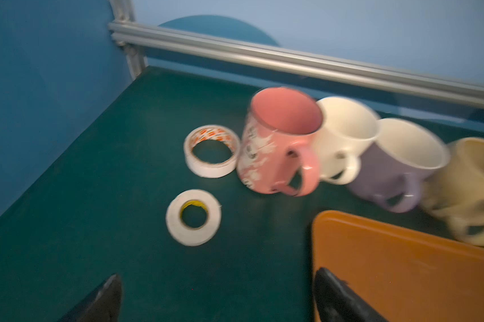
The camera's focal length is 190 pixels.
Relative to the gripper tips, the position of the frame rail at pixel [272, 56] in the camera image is higher.
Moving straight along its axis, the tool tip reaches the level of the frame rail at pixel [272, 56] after 382mm.
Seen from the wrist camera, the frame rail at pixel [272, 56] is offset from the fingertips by 115mm to the right.
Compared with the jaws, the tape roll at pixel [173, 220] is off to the left.
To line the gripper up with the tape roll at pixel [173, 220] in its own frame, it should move 57mm to the left and 85mm down.
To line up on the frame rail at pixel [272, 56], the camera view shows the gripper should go up.
